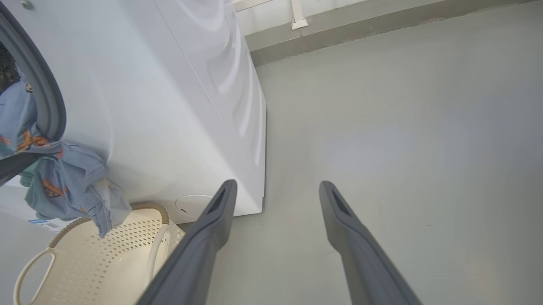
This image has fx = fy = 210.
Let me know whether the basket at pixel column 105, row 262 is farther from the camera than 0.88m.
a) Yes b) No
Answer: b
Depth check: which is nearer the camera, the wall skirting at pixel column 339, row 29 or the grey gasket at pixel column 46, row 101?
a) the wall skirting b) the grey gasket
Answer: b
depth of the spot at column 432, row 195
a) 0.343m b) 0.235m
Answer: a
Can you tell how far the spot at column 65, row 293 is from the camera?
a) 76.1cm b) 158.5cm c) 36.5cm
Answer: c
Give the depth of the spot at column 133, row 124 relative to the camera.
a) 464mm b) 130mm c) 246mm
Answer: c
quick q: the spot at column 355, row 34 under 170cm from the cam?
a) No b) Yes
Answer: b
